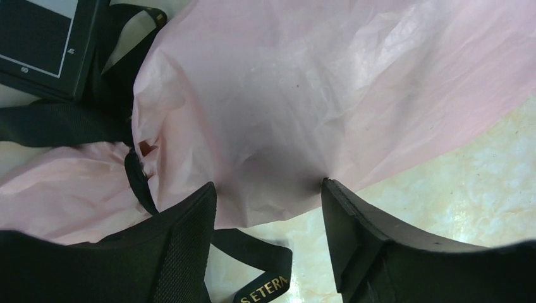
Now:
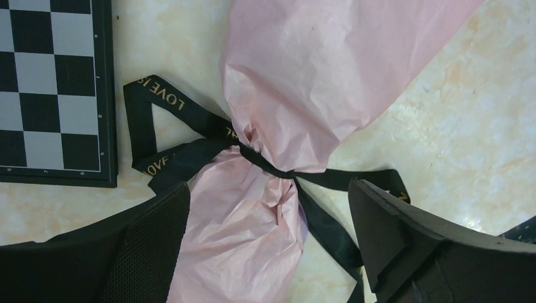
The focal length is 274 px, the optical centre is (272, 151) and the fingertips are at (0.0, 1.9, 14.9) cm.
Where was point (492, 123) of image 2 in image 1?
[517, 168]
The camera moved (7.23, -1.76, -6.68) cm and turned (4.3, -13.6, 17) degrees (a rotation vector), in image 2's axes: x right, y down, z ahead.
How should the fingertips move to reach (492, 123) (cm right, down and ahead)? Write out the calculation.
In image 1: (517, 168)
Lens distortion: small
Without the rotation = (517, 168) rotated by (-4.3, 13.6, -17) degrees = (662, 91)
Shift in x = 662 - 492 = 170 px
Pixels from centre = 662 - 272 = 390 px
Depth = (focal length · move right - pixels from centre · move ahead) / shift = (274 · 7.23 - 390 · (-6.68)) / 170 = (1981.02 - (-2605.2)) / 170 = 4586.22 / 170 = 27.0 cm
Right of the camera ≈ 22.0 cm
Down from the camera ≈ -2.8 cm
From the fingertips = (right, down, depth) - fingertips = (22.0, -2.8, 27.0) - (0.0, 1.9, 14.9) = (22.0, -4.7, 12.1) cm
Between the fingers? no
